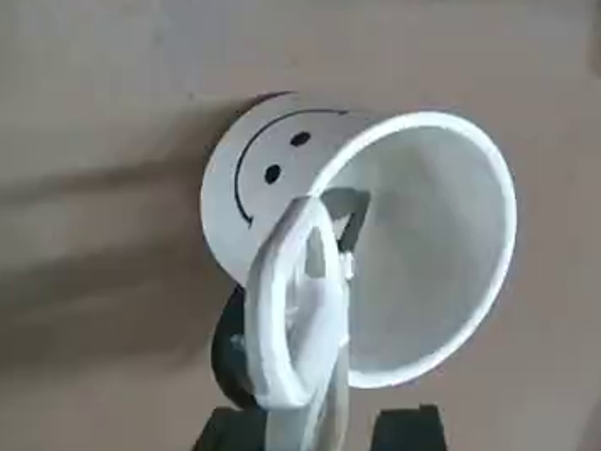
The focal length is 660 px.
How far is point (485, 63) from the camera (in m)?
0.32
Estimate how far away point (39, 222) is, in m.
0.23
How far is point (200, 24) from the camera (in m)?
0.24
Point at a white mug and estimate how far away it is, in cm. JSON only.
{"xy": [434, 247], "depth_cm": 26.7}
